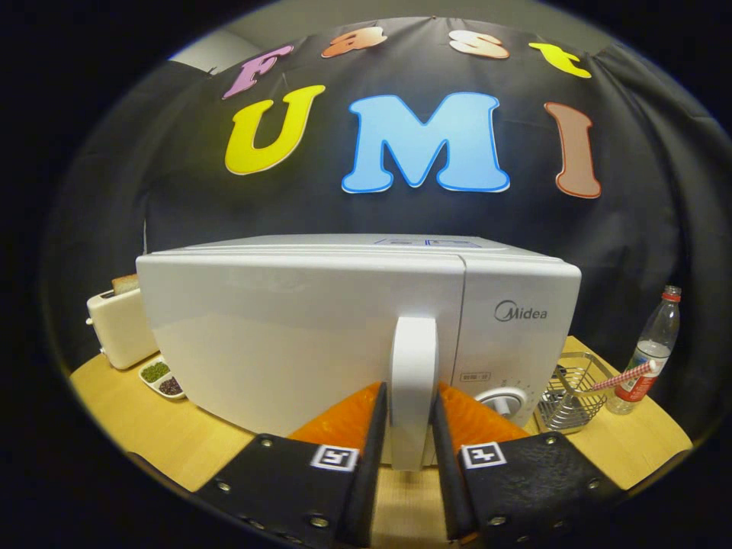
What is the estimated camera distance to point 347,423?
88 mm

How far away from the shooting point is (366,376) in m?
0.131

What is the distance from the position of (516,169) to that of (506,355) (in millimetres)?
478

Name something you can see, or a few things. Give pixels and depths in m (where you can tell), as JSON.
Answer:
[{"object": "round dial", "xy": [502, 399], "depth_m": 0.113}, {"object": "wooden table", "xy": [151, 435]}, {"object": "red-checked stick", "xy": [623, 377]}, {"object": "small divided dish", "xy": [163, 378]}, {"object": "cream toaster", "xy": [116, 328]}, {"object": "wire basket", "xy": [570, 392]}]

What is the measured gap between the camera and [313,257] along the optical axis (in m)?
0.126

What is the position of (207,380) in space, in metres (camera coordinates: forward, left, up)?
(0.178, 0.154, -0.107)

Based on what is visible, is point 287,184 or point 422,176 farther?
point 287,184

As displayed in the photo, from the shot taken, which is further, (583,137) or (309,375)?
(583,137)

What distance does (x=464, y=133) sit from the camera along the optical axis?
419mm

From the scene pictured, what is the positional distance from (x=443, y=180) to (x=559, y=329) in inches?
17.37

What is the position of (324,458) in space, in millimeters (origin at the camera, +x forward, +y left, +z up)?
(59, 17, -68)

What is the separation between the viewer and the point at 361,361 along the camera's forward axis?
0.129m

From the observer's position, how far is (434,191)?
0.471 m

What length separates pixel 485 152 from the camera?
41.5cm

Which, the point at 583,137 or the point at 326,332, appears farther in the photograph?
the point at 583,137

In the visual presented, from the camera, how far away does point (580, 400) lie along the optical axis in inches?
6.34

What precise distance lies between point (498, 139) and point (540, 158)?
0.104m

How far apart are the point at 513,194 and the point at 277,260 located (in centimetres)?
48.2
